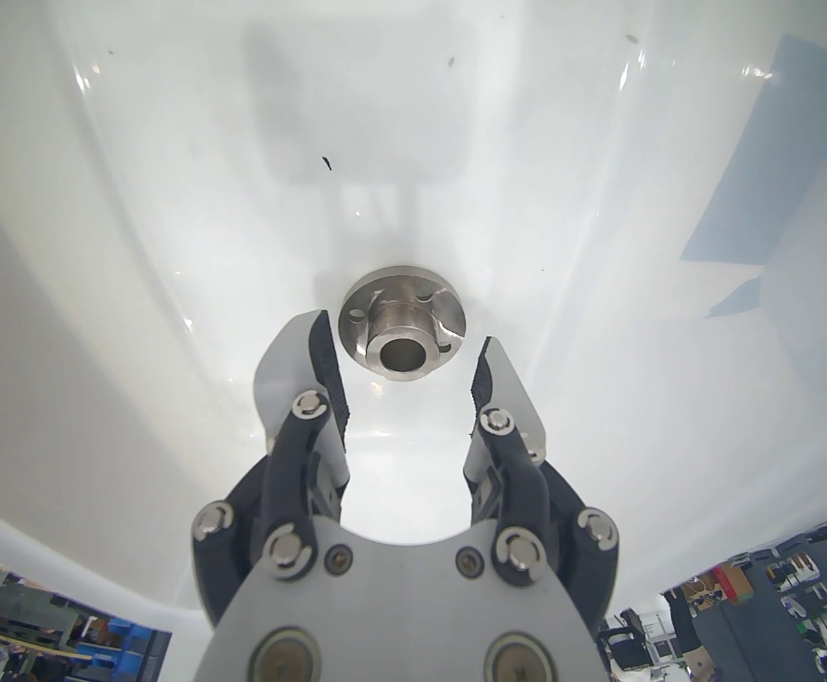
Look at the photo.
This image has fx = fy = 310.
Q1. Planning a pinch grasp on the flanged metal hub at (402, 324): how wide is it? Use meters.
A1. 0.054

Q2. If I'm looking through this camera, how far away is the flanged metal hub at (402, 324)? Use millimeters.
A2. 123

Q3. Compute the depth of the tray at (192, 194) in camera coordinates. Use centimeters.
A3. 10.6

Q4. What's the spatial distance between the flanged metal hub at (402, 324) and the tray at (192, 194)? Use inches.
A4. 3.5

